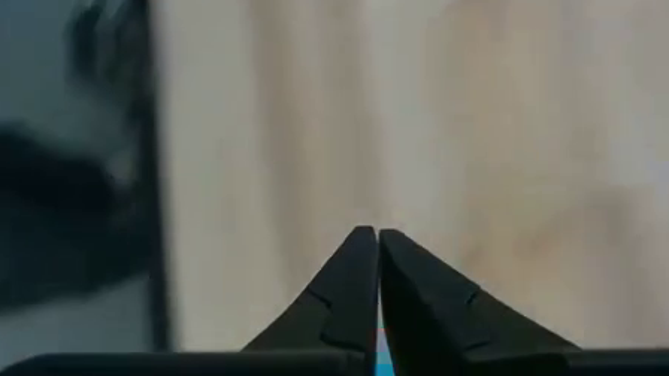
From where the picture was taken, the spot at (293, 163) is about 29.9cm away.
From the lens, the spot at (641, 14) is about 26.0cm away.
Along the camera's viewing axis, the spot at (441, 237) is 27.4cm out.
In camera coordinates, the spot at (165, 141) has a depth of 32.1cm.
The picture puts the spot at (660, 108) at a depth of 25.4cm.
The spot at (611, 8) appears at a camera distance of 26.4cm.
